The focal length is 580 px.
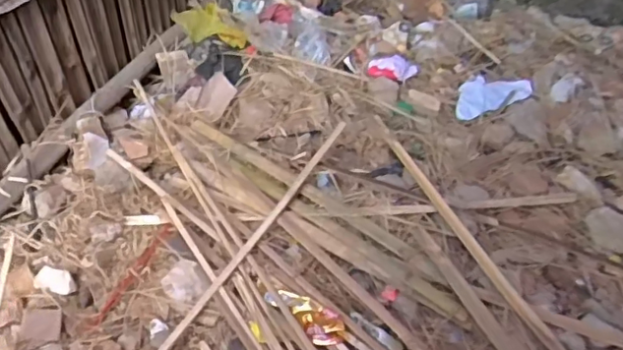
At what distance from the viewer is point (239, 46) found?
4.320 feet

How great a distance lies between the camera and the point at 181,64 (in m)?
1.265

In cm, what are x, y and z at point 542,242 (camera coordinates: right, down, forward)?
(39.8, 11.6, 104.9)

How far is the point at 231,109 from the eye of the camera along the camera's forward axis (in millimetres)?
1232

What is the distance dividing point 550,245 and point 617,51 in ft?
2.264

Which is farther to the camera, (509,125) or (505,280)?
(509,125)

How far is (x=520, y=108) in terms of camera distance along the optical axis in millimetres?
1251

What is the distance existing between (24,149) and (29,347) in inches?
14.42

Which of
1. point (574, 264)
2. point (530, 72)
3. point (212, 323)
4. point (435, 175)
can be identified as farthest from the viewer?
point (530, 72)

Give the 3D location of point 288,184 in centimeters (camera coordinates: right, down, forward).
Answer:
(-4.3, 1.7, 107.0)

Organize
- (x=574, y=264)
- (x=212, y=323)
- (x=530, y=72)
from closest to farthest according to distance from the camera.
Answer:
(x=212, y=323), (x=574, y=264), (x=530, y=72)

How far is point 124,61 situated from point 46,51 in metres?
0.238

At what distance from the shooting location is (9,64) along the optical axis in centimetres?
93.1

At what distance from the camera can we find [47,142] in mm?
1022

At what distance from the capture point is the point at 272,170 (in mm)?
1085

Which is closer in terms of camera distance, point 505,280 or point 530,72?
point 505,280

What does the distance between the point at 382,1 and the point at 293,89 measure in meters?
0.439

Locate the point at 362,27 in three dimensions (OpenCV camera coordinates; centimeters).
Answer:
(12.3, -36.0, 141.4)

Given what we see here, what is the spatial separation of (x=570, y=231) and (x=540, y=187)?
0.097 meters

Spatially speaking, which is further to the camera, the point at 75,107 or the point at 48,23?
the point at 75,107

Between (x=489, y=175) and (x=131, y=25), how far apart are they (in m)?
0.802

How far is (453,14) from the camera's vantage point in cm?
148.0

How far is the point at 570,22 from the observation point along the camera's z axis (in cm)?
153.0
